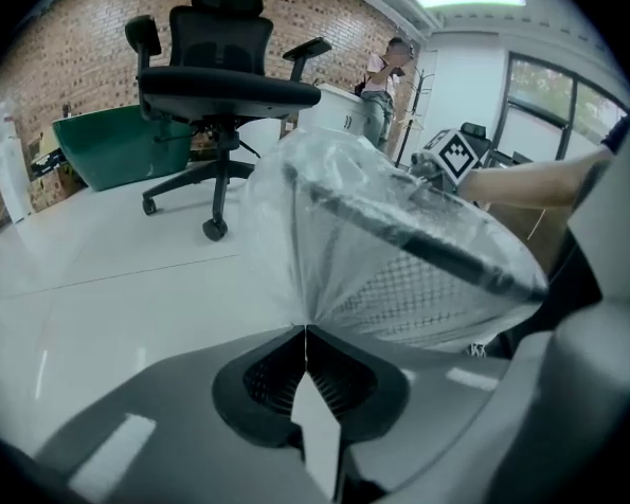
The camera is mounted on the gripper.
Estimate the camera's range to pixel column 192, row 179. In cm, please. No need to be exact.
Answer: Around 49 centimeters.
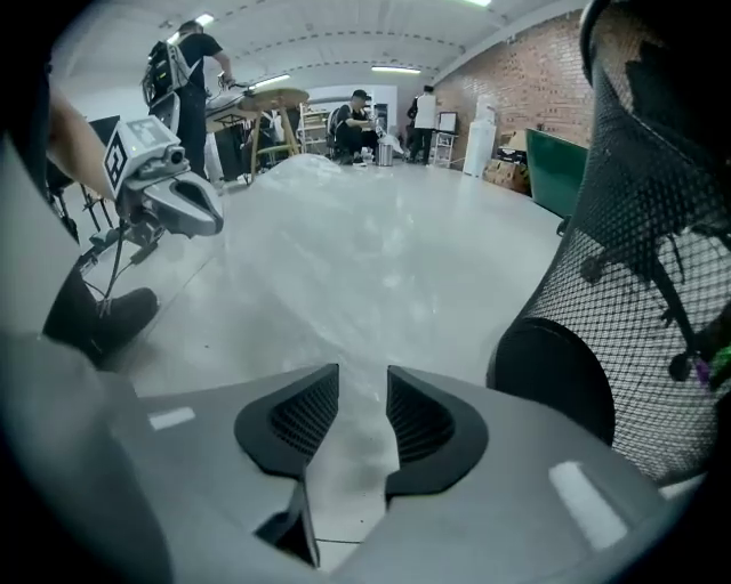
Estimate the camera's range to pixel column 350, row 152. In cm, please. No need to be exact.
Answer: Around 211 centimeters.
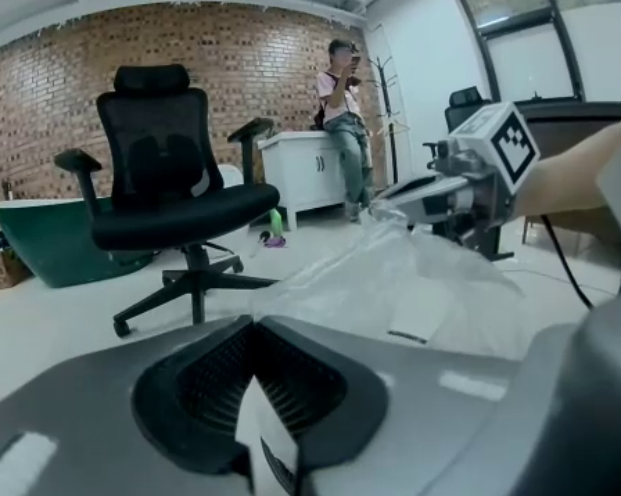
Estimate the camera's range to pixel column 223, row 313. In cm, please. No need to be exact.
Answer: Around 75 centimeters.
